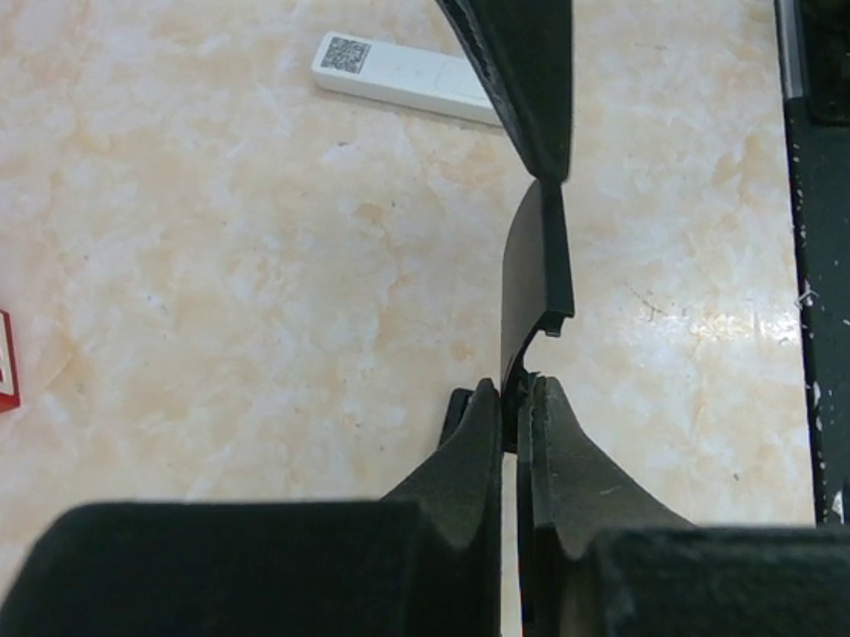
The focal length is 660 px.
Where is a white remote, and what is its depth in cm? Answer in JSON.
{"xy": [406, 77], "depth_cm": 44.5}
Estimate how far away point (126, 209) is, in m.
0.44
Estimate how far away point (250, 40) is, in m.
0.48
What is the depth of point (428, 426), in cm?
38.9
